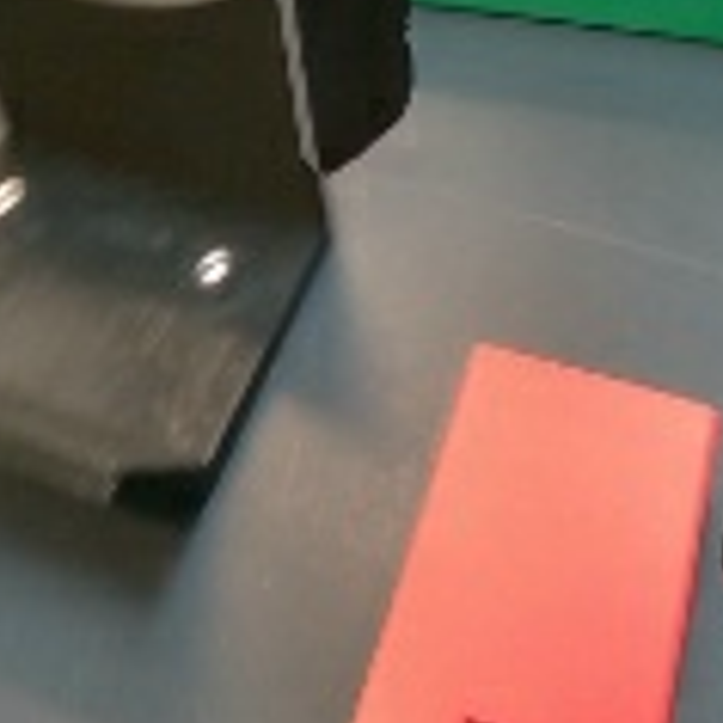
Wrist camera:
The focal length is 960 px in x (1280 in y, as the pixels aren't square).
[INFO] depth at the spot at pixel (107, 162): 33 cm
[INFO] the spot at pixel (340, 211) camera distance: 31 cm
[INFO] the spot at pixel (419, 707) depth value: 20 cm
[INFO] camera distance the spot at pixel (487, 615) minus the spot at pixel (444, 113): -13 cm
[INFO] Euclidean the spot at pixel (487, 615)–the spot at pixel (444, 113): 16 cm
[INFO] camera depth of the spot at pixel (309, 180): 29 cm
